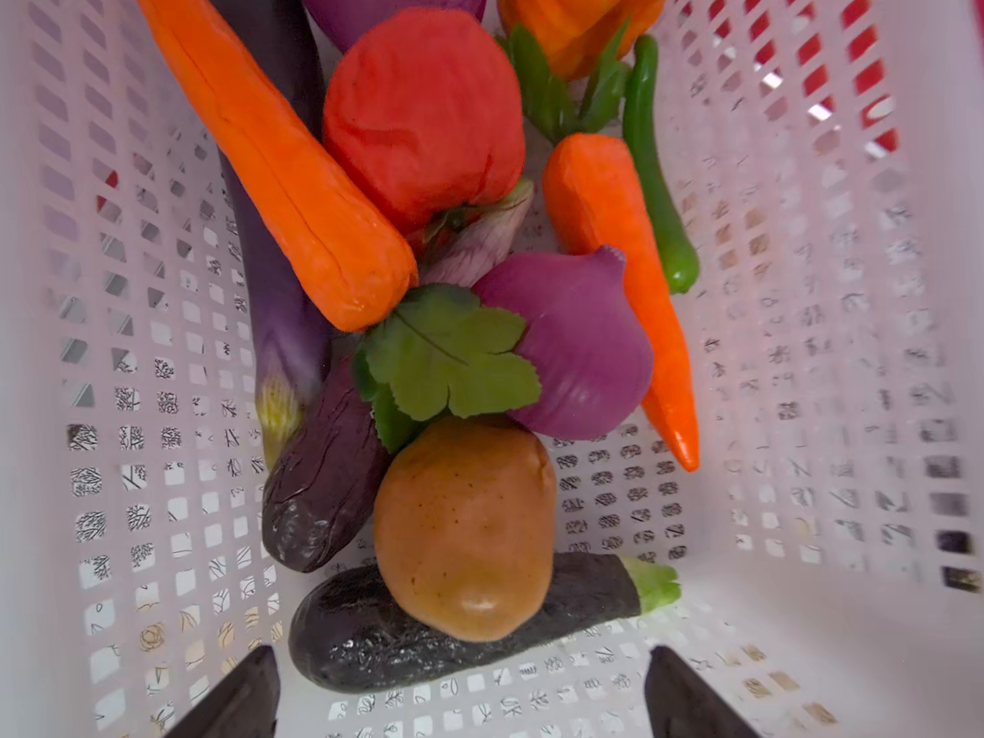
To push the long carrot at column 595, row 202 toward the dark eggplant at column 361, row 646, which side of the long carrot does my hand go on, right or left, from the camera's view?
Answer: right
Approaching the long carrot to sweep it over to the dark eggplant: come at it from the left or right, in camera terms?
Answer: right
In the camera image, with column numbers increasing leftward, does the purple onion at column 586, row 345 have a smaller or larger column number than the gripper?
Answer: smaller
